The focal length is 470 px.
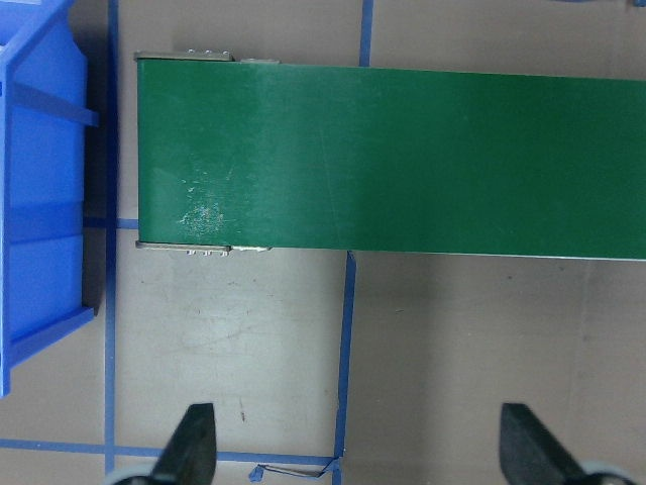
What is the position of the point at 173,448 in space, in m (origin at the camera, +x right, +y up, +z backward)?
(-0.038, -0.051, -0.118)

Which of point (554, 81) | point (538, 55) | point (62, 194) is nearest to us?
point (554, 81)

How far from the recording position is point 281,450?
0.490 metres

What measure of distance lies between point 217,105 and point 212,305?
198mm

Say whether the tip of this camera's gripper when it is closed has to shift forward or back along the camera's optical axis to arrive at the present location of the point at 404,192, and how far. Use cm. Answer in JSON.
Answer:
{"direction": "forward", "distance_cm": 23.3}

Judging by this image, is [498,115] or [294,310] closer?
[498,115]

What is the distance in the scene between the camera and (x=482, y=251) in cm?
39.9

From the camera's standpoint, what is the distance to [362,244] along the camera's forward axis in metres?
0.397

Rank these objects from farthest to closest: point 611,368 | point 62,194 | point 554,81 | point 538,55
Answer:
1. point 611,368
2. point 538,55
3. point 62,194
4. point 554,81

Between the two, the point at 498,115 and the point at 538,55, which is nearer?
the point at 498,115

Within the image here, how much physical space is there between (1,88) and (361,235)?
0.279 metres

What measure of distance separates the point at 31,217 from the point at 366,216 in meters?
0.268

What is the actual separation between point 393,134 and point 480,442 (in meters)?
0.334

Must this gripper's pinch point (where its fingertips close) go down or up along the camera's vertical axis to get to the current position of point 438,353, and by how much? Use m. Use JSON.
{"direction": "down", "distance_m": 0.054}

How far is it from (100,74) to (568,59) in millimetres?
449

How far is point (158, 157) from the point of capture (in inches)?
15.23

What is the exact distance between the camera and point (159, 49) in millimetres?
443

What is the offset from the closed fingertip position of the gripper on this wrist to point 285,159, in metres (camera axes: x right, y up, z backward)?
(-0.046, 0.128, -0.229)

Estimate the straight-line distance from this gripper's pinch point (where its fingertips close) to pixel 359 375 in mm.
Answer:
331

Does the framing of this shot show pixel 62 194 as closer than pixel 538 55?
Yes

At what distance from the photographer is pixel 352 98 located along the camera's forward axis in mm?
384

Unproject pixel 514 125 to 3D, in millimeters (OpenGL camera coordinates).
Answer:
(157, 99, -389)

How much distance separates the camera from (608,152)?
39.2 centimetres

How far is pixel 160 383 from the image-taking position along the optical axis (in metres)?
0.480

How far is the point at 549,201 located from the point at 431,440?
27.1cm

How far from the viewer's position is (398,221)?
1.299 feet

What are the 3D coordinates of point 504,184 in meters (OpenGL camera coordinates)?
(0.150, 0.051, -0.394)
